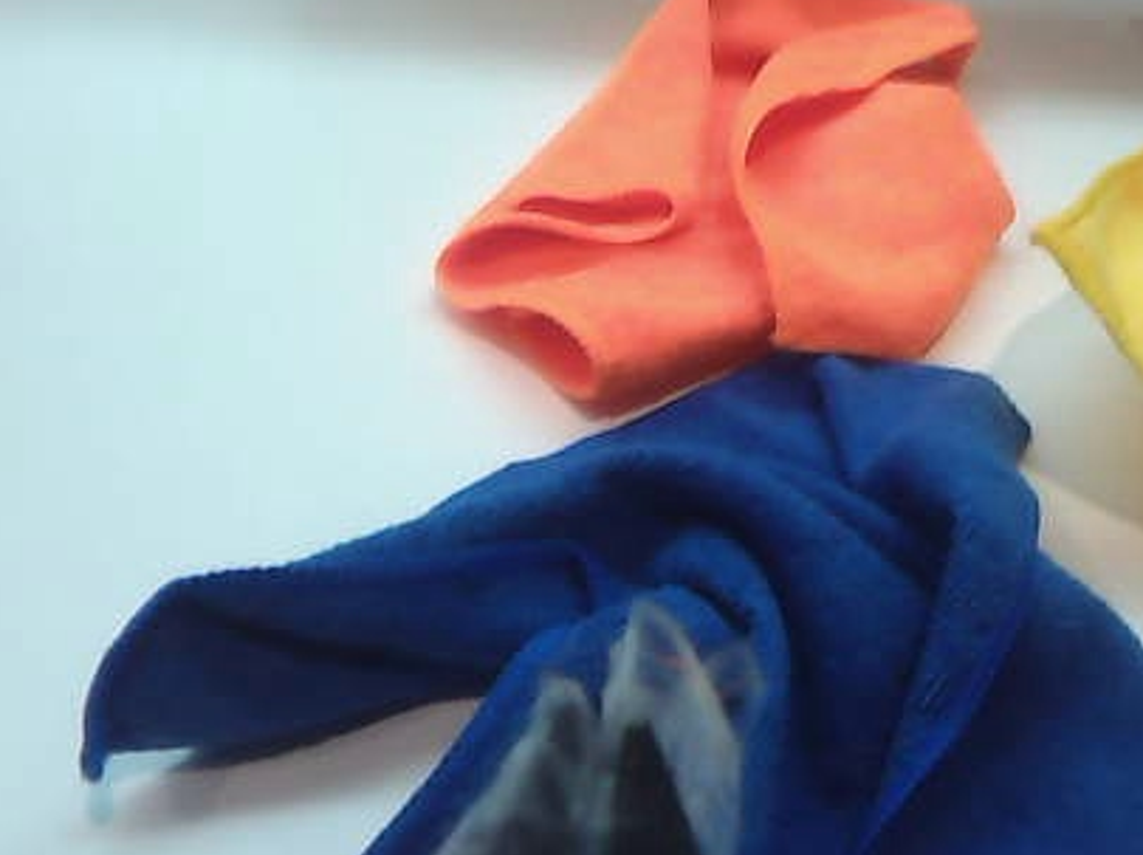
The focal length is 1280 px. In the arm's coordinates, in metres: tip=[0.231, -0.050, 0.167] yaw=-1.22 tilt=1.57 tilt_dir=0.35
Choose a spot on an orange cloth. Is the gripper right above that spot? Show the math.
Orange cloth: pixel (777, 176)
Spot straight below the gripper: below the picture
Offset right in the picture ≈ 0.035 m
Offset up in the picture ≈ 0.310 m
Picture right, in the arm's axes = (cos(yaw), sin(yaw)) = (cos(-1.22), sin(-1.22)) = (0.344, -0.939)
Picture up, in the arm's axes = (-sin(yaw), cos(yaw)) = (0.939, 0.344)
Move = offset right · picture right + offset up · picture up = 0.035 · (0.344, -0.939) + 0.310 · (0.939, 0.344) = (0.303, 0.074) m
Goal = tip + move = (0.231, -0.050) + (0.303, 0.074) = (0.534, 0.024) m
Distance to move = √(0.303² + 0.074²) = 0.312 m
Lined up (within 0.02 m)? 0.312 ≥ 0.02, so no
